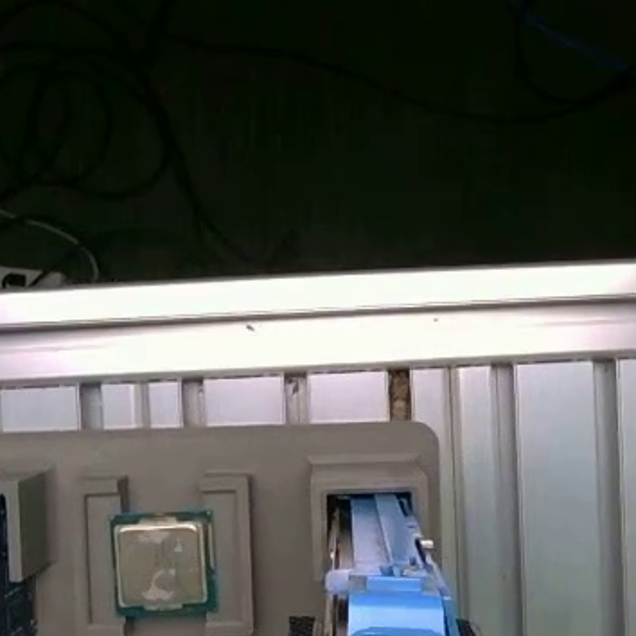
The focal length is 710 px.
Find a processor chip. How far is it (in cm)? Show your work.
Location: (160, 552)
Opposite edges: (159, 516), (165, 611)
Size in pixels = sqrt((165 - 159)**2 + (611 - 516)**2) = 95 px
Actual size ~ 3.5 cm
Distance = focal length * actual size / size in pixels = 710 * 3.5 / 95 = 26.2 cm
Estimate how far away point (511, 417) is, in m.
0.28
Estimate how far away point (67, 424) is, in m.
0.27
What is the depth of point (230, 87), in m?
1.08
